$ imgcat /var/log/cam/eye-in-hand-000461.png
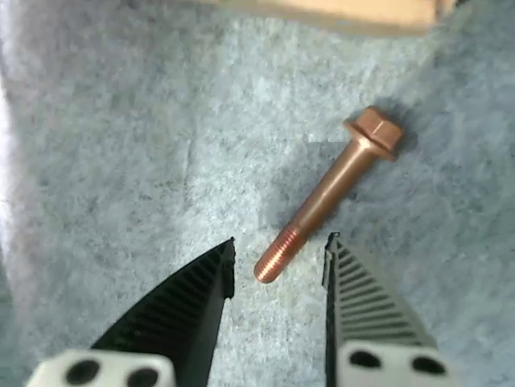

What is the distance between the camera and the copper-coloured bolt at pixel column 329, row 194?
12.6 cm.
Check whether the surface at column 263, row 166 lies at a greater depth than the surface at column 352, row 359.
Yes.
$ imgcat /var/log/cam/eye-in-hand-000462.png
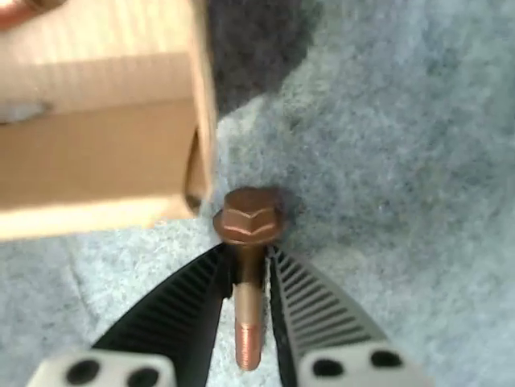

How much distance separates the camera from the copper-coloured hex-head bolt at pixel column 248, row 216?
11.3 cm.
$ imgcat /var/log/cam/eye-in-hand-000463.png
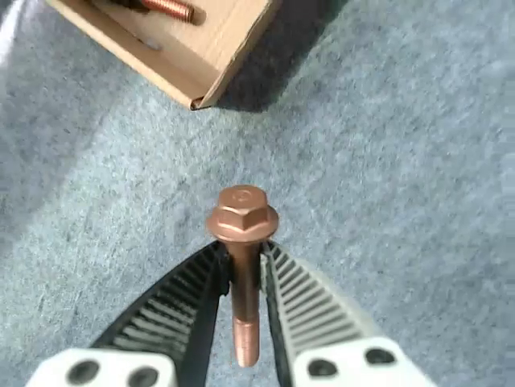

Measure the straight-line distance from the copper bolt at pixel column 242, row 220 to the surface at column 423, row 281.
17.1 cm.
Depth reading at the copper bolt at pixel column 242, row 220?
11.0 cm.
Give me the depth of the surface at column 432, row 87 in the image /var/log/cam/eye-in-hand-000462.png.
11.9 cm.
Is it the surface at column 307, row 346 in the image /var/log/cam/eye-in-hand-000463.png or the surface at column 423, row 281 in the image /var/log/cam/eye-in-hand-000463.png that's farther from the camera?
The surface at column 423, row 281 in the image /var/log/cam/eye-in-hand-000463.png.
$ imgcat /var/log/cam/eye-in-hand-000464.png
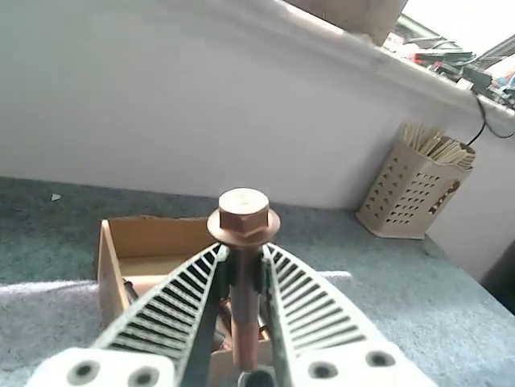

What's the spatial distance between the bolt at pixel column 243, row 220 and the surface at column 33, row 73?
36.2 cm.
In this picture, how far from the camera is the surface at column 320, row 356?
7.5 cm.
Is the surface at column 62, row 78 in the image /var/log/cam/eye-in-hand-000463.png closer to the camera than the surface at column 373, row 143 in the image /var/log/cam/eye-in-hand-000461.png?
No.
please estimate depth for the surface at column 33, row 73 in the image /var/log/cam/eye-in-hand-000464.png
36.5 cm.
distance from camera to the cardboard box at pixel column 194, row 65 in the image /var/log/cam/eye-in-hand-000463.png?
20.8 cm.
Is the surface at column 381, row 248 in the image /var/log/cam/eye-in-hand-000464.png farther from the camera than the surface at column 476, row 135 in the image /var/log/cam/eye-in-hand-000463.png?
Yes.
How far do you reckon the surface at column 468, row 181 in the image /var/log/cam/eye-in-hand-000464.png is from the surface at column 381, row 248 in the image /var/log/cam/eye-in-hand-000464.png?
31.1 cm.
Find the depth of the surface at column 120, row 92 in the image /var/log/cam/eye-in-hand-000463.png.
21.8 cm.
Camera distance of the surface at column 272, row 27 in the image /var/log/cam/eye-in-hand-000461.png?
11.3 cm.
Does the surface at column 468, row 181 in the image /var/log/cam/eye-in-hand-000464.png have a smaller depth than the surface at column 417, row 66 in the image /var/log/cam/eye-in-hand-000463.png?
No.
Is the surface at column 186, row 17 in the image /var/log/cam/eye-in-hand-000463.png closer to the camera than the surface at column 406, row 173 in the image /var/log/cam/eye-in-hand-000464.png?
Yes.
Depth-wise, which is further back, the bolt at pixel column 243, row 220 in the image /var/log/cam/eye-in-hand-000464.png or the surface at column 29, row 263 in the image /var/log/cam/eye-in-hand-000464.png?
The surface at column 29, row 263 in the image /var/log/cam/eye-in-hand-000464.png.
